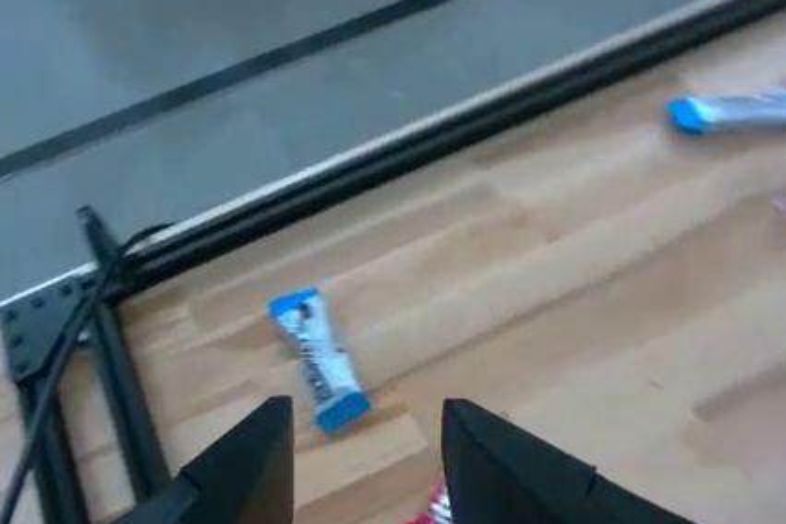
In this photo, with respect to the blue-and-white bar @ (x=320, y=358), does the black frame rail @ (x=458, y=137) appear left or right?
right

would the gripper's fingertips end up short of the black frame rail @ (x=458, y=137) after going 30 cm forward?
Yes.

